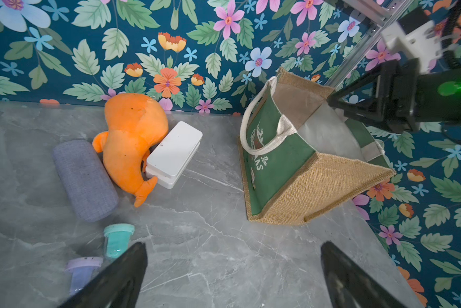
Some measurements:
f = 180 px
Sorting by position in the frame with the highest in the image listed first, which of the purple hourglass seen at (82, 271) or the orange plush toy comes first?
the orange plush toy
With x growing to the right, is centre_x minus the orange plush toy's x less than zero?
no
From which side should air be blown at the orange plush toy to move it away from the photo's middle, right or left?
right
